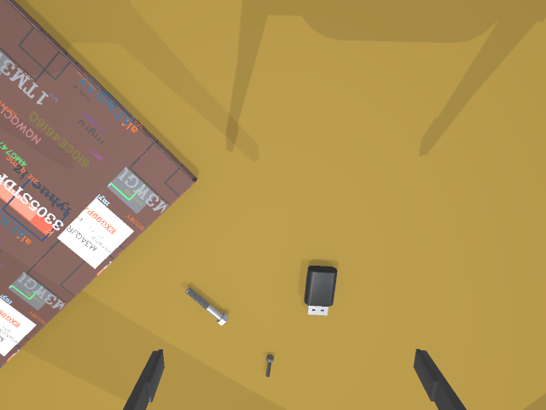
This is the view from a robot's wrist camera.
Figure out whether the bolt at (207, 307) or the point at (158, 38) is nearer the camera.
(A) the bolt at (207, 307)
(B) the point at (158, 38)
B
Which is at a greater distance from the camera, the point at (13, 397) or the point at (434, 192)?
(A) the point at (434, 192)
(B) the point at (13, 397)
B
dist the point at (158, 38) to the point at (242, 267)?
(A) 58 millimeters
(B) 94 millimeters
(C) 153 millimeters
C
What depth does the camera see the plug at (320, 289) at?
(A) 394 millimeters
(B) 261 millimeters
B
Depth of the point at (242, 267) from the viewer?
(A) 266 millimeters
(B) 509 millimeters
A
What's the distance between the bolt at (207, 307) and the point at (434, 192)?
(A) 467 millimeters
(B) 284 millimeters
(C) 172 millimeters
C
Let me know whether the point at (415, 319) is farther from the camera than 700 millimeters.
(A) Yes
(B) No
B
